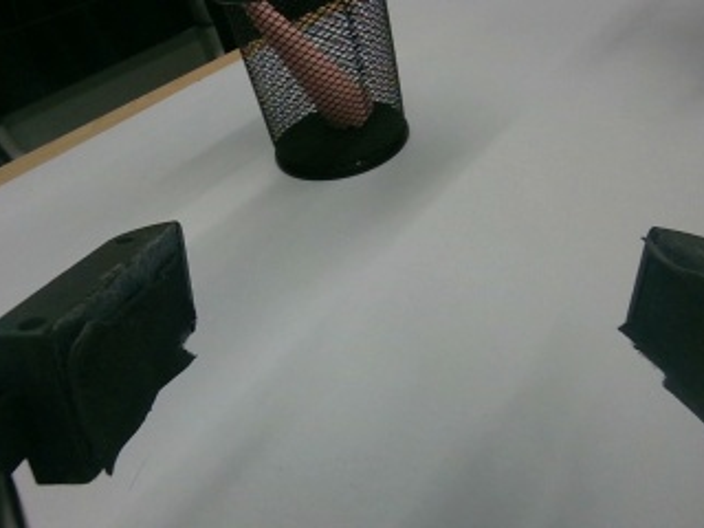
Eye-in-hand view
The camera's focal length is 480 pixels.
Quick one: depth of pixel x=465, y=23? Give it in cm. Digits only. 41.5
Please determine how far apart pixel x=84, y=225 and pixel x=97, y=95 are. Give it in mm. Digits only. 1506
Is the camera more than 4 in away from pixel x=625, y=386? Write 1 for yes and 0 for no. 1
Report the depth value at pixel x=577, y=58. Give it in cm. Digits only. 32.1
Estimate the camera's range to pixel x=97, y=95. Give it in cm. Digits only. 154.8
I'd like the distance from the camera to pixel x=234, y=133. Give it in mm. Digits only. 341
